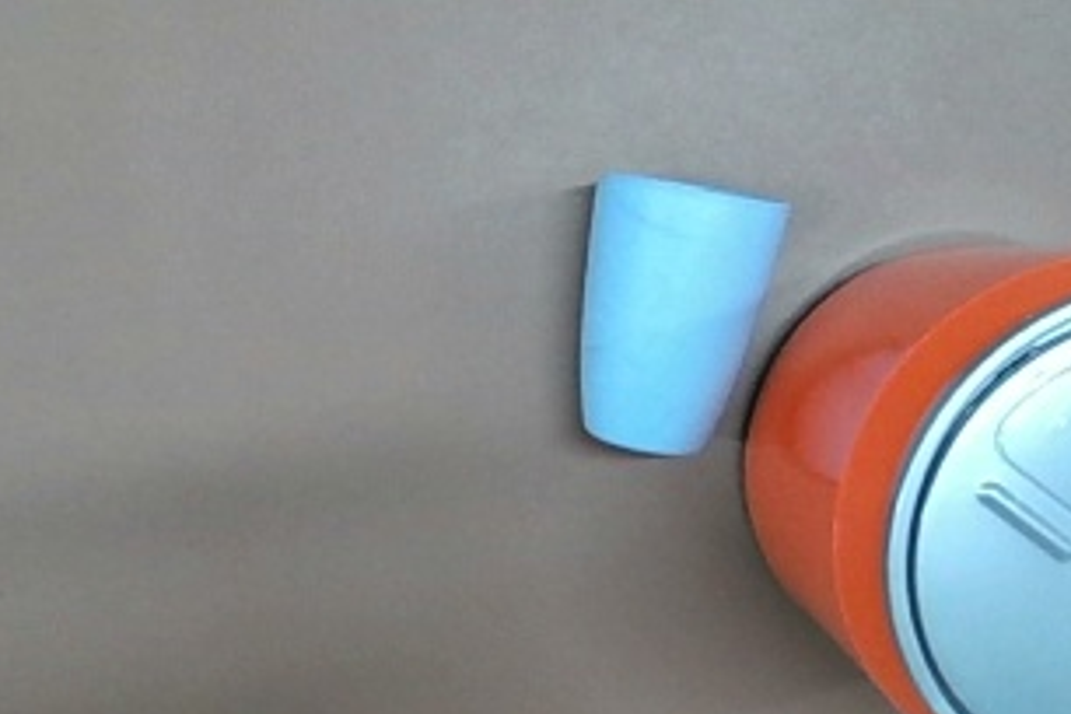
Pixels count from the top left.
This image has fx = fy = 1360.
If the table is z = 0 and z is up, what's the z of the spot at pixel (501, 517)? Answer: 0.0 centimeters
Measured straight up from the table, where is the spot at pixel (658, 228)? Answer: 5.8 centimeters
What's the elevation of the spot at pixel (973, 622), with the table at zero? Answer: 19.2 centimeters
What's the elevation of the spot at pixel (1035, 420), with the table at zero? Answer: 19.0 centimeters
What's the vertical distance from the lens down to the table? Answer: 60.2 centimeters
